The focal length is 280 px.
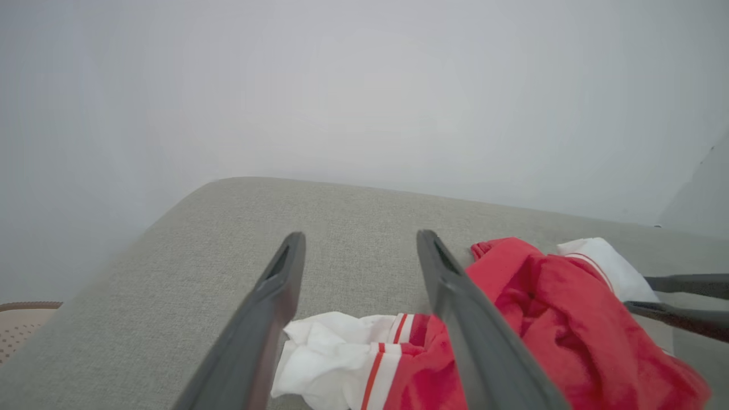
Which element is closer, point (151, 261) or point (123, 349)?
point (123, 349)

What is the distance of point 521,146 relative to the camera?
589 mm

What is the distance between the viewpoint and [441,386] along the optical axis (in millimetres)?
171

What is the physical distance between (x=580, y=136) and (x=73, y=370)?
2.700 ft

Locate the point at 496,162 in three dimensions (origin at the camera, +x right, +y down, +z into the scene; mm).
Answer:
(290, -80, 609)

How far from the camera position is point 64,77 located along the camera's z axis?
0.545m

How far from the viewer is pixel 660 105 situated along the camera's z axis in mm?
531

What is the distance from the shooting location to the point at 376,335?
0.740ft

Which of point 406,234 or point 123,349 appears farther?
point 406,234

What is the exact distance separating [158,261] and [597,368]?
1.358ft

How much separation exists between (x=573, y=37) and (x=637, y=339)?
0.518 m

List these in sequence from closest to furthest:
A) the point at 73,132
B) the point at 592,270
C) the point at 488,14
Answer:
the point at 592,270, the point at 488,14, the point at 73,132

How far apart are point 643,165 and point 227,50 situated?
35.65 inches

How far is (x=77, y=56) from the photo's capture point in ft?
1.794

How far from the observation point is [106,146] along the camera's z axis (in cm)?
64.8

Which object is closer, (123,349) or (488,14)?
(123,349)

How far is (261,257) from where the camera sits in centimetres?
32.5

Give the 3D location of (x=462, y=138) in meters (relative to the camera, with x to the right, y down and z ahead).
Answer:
(0.208, -0.127, 0.587)

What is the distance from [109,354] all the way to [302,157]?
46.7cm

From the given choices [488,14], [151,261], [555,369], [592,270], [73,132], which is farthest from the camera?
[73,132]

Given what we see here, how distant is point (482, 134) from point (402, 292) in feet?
1.401

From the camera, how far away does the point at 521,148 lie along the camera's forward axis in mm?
592

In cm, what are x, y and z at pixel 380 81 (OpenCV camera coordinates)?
(3.3, -22.7, 54.0)
